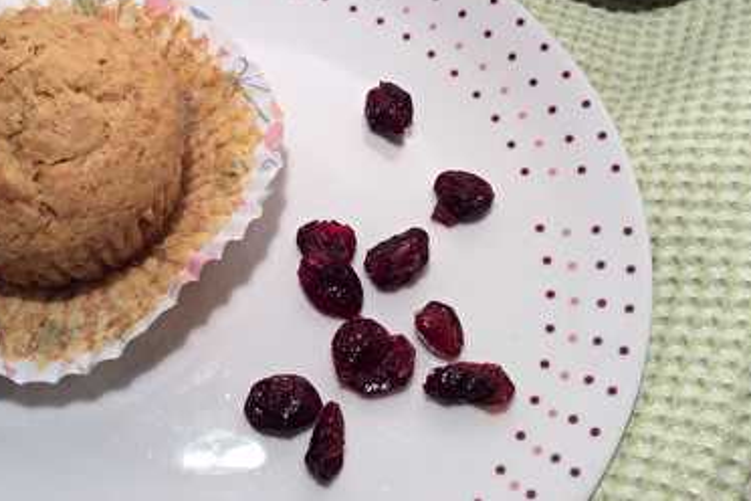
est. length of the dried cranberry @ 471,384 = 2.1 cm
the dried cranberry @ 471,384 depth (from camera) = 36.2 cm
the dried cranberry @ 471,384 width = 0.9 cm
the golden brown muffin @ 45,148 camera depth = 36.3 cm
